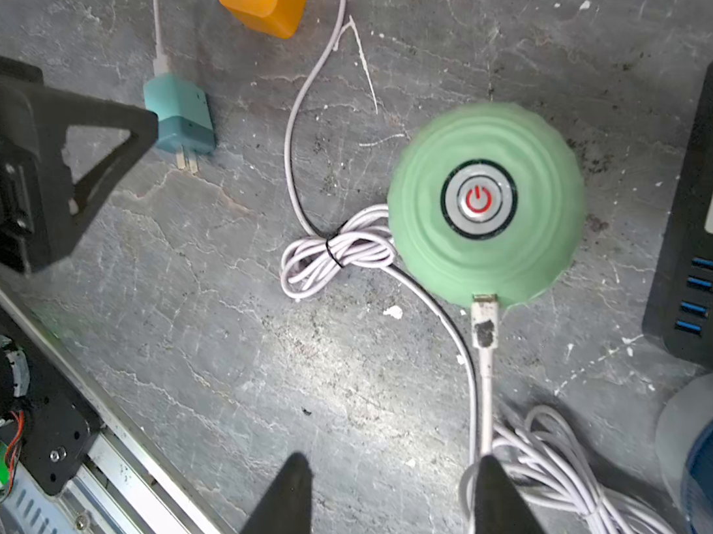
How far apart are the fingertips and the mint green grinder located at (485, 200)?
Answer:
3.9 in.
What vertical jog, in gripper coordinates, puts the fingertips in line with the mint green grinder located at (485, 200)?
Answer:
0.8 in up.
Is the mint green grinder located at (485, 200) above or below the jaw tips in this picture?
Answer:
Above.
